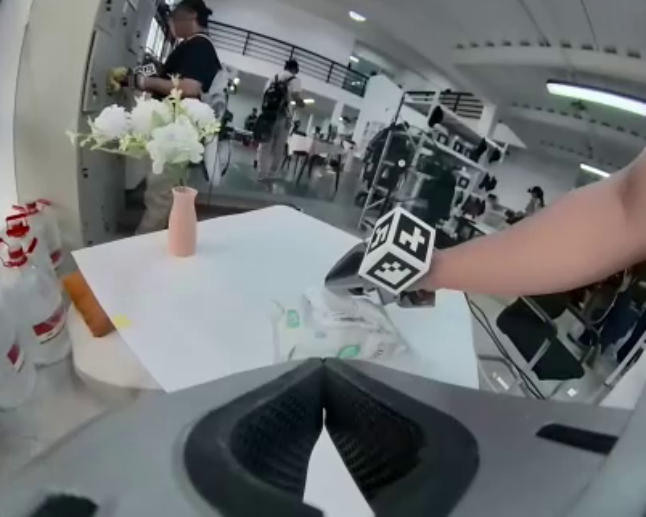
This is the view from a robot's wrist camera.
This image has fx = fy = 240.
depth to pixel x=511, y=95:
115 inches
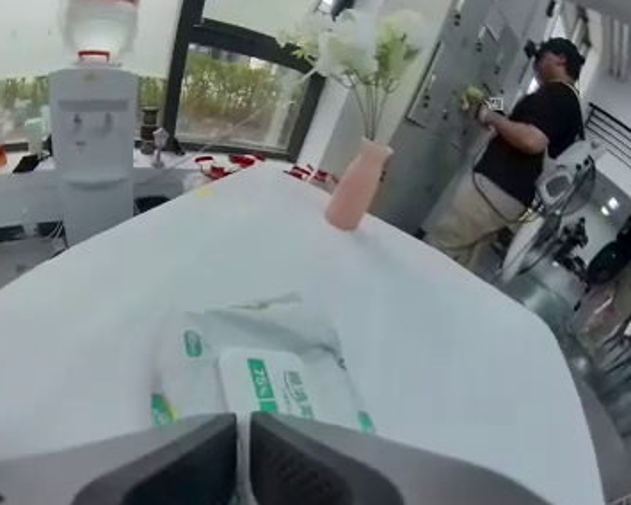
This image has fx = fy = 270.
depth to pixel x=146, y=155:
48 inches
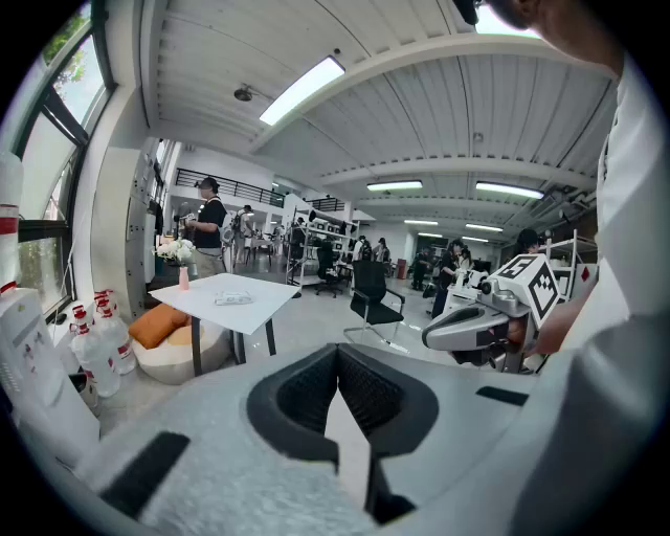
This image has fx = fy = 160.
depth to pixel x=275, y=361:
3 inches
